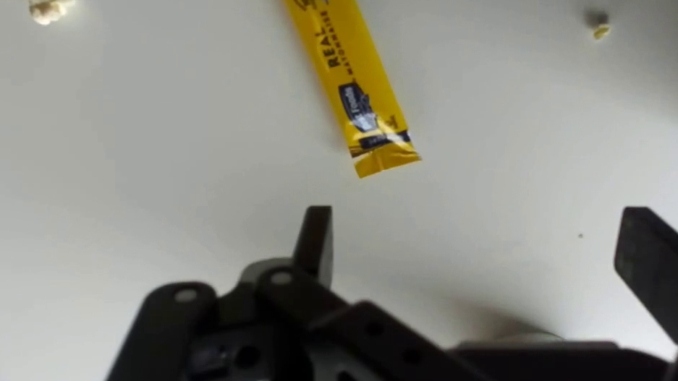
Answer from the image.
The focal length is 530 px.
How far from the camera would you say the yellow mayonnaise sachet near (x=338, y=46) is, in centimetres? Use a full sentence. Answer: Seen from the camera, the yellow mayonnaise sachet near (x=338, y=46) lies at a depth of 19.7 cm.
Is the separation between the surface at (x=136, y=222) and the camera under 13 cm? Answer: No
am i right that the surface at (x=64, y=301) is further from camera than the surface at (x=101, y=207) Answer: Yes
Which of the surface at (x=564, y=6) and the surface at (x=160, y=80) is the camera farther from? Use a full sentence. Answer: Of the surface at (x=564, y=6) and the surface at (x=160, y=80), the camera is farther from the surface at (x=160, y=80).
